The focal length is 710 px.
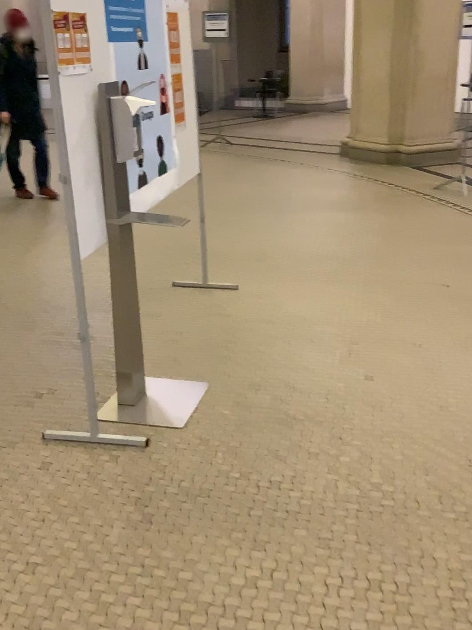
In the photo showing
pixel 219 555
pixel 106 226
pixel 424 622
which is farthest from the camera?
pixel 106 226

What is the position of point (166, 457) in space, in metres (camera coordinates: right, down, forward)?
(-0.26, 0.54, 2.73)

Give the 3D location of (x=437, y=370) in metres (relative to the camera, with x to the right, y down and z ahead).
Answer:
(0.94, 0.26, 3.31)

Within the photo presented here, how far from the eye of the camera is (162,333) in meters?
3.83

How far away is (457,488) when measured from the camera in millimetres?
2485

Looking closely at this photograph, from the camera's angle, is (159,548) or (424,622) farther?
(159,548)

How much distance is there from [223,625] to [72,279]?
4.14ft

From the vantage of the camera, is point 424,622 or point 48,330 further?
point 48,330

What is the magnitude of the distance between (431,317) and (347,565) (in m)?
2.02

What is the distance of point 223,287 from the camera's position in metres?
4.43

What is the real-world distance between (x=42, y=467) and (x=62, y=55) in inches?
58.3

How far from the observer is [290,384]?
10.7 feet

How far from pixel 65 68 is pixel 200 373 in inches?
60.1

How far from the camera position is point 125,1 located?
291cm

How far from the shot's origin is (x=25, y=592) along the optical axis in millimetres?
2114

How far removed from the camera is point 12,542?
2.31 metres

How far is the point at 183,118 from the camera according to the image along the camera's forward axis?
3934 millimetres

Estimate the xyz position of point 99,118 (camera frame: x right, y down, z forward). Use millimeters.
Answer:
(-510, -730, 2637)

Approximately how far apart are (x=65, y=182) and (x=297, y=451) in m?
1.32

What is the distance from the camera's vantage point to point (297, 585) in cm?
210

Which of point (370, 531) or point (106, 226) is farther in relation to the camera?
point (106, 226)

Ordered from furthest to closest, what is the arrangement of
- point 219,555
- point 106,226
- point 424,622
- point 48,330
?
1. point 48,330
2. point 106,226
3. point 219,555
4. point 424,622

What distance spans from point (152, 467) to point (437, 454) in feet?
3.49
